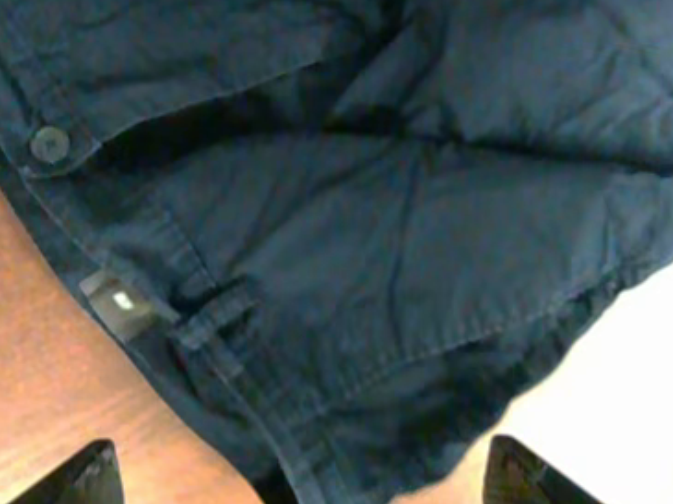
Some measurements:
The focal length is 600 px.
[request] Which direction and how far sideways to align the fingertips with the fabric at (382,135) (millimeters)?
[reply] That's 35 mm to the right.
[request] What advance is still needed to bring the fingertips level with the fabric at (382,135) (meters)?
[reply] About 0.210 m along the axis.
